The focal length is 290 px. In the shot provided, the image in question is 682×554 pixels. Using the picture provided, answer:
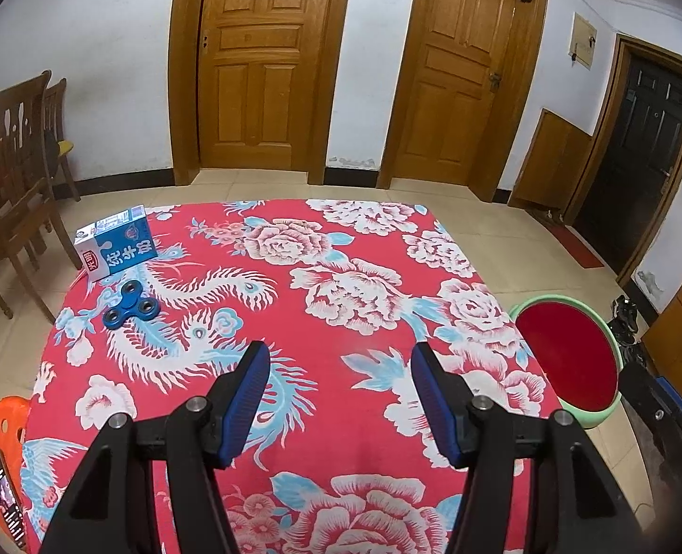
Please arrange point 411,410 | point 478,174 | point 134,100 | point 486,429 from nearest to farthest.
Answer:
point 486,429 < point 411,410 < point 134,100 < point 478,174

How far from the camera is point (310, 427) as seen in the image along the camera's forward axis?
210mm

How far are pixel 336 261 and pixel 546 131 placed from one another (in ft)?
7.507

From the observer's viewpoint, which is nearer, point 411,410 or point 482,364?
point 411,410

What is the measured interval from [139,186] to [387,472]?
212.4 centimetres

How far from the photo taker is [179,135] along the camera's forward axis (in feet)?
4.705

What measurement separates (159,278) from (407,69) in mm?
1707

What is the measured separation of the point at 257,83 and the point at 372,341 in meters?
1.852

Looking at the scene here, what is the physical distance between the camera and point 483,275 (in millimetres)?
1328

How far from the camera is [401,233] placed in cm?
44.1

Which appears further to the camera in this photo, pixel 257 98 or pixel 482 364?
pixel 257 98

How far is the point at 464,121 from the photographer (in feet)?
5.949

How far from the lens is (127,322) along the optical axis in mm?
251

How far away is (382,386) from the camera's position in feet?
0.807

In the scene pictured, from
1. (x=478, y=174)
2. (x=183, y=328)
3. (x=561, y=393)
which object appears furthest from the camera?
(x=478, y=174)

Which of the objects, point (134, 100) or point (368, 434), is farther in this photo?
point (134, 100)

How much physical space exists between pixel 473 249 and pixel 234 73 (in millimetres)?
1817

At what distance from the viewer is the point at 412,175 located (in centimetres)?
207.5

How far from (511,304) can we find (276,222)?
47.18 inches

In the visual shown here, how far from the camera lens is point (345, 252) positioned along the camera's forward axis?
1.267 feet

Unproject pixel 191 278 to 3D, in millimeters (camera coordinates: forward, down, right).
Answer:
(315, 2, -179)

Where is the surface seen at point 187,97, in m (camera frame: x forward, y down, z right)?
(1.374, -1.116, -0.964)

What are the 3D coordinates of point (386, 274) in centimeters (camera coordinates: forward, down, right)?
(36.2, -0.3, 5.7)
